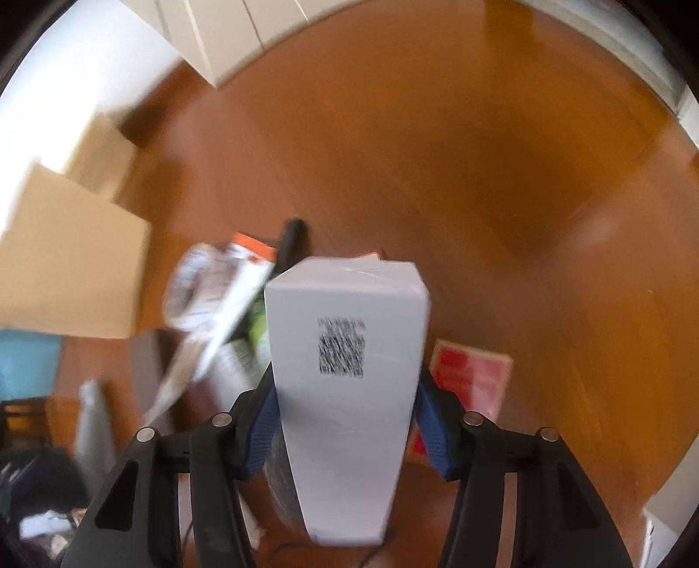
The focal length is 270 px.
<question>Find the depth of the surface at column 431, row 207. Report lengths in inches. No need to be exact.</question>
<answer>8in</answer>
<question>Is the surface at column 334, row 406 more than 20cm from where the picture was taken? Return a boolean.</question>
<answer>False</answer>
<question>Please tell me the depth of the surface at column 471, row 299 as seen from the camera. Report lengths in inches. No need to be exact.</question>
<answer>7in</answer>
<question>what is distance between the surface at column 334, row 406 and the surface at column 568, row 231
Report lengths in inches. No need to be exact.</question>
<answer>9in</answer>
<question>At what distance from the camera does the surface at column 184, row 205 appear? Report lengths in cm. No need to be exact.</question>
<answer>32cm</answer>
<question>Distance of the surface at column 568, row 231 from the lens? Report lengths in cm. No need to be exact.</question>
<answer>16cm</answer>
